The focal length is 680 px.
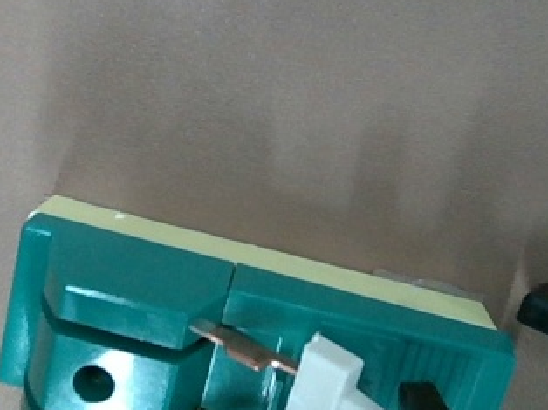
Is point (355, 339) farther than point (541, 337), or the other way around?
point (541, 337)

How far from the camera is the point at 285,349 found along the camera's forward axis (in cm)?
14.9

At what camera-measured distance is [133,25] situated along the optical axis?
165 mm

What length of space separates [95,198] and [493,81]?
106 mm

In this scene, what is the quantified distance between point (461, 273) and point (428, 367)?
0.038m

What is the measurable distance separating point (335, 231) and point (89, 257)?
64mm

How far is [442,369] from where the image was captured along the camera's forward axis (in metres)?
0.151

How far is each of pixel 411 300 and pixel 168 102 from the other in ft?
0.253

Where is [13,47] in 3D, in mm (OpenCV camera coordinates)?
(-67, -40, 167)

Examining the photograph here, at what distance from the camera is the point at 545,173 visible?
0.173 m

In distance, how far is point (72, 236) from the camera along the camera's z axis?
0.502 ft

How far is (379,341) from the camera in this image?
0.149 metres

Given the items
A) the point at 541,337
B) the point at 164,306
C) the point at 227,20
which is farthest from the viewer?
the point at 541,337

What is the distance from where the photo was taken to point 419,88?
0.168 meters

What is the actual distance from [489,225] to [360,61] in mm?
54

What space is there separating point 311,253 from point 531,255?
0.056 metres

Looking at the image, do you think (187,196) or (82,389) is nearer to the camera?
(82,389)

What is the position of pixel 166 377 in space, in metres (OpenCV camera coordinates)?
(-0.022, 0.035, 0.139)

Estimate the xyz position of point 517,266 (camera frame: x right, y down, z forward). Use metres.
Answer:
(0.063, 0.015, 0.179)

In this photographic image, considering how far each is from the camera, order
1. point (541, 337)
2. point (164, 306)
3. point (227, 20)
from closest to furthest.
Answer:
point (164, 306) → point (227, 20) → point (541, 337)

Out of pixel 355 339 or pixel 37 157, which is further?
pixel 37 157

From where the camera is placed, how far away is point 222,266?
0.158 metres

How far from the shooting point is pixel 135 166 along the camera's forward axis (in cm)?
17.4
